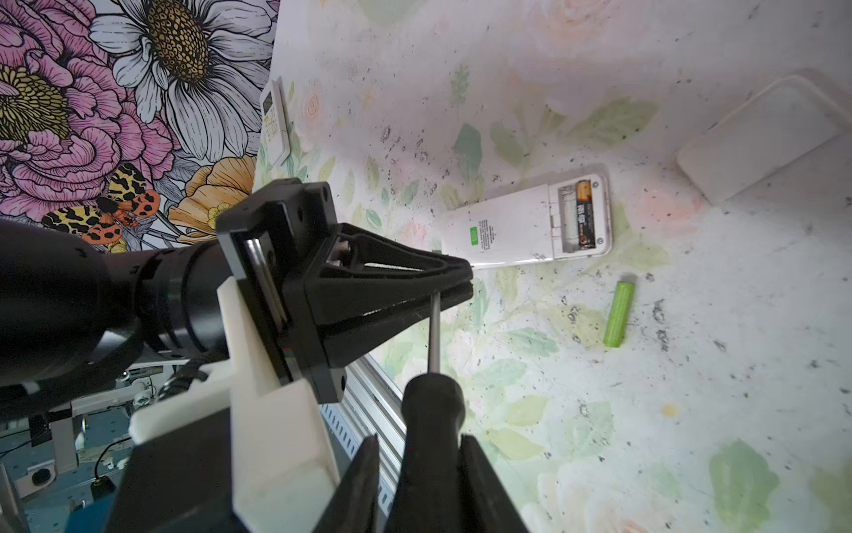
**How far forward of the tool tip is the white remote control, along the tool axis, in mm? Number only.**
171

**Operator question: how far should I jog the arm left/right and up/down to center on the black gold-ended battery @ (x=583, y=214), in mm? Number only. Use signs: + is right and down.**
[118, -34]

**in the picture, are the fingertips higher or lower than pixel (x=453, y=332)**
lower

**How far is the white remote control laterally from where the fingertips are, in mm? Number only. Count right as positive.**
75

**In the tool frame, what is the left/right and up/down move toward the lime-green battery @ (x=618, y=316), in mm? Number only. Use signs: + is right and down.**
[138, 23]

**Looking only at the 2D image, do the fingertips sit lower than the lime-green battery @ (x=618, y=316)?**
yes

